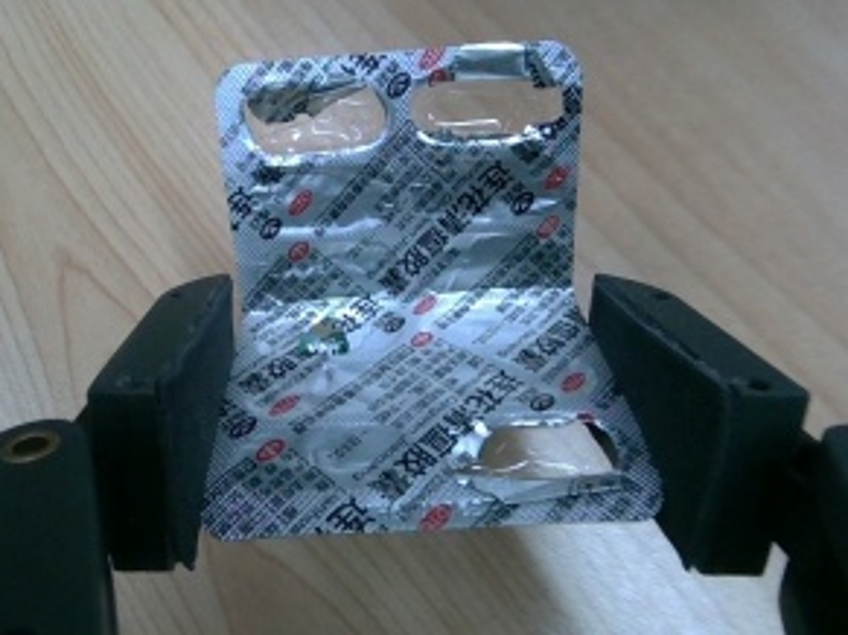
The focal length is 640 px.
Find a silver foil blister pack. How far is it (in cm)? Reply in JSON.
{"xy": [426, 415], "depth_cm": 8.7}
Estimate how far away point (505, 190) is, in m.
0.10
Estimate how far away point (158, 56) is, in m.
0.18
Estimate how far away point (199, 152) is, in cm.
16.4
